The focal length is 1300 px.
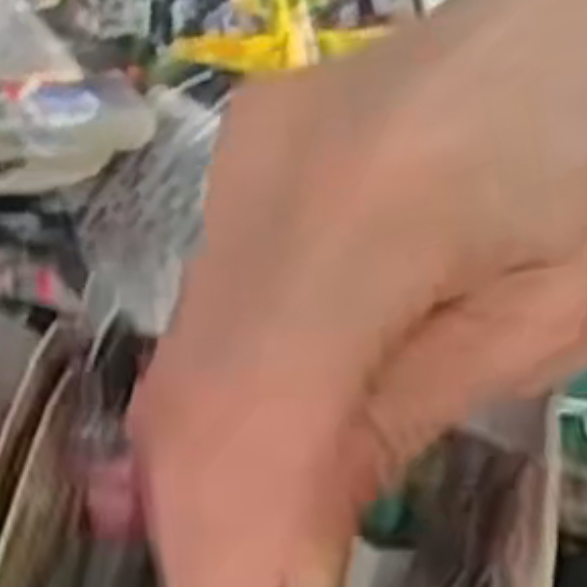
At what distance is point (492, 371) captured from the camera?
17.7cm

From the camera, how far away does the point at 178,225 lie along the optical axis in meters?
0.458

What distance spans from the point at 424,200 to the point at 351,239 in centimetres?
1.0

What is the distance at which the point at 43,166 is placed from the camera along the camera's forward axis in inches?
15.64

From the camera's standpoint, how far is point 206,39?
52.8 centimetres

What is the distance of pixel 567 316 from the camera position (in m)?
0.178

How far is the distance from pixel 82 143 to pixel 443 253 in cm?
27.2

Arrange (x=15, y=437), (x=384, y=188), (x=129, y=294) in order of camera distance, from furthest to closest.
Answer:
(x=129, y=294), (x=15, y=437), (x=384, y=188)

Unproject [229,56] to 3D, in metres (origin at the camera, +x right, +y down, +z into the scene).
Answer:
(-0.026, -0.095, 0.528)

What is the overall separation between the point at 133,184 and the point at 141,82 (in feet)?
0.122

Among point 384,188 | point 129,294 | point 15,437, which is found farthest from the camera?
point 129,294

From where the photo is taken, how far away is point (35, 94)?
42.4 cm

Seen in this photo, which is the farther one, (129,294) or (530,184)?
(129,294)

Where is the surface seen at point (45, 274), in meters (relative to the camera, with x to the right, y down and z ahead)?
(-0.084, -0.007, 0.437)

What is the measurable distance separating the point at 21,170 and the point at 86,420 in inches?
7.05

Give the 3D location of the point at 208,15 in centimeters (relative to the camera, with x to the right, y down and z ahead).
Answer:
(-3.5, -11.4, 53.7)

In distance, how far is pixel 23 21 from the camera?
0.462m

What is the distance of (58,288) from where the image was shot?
1.426 feet

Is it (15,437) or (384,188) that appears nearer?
(384,188)

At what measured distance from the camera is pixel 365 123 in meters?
0.167

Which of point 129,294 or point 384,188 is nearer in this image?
point 384,188
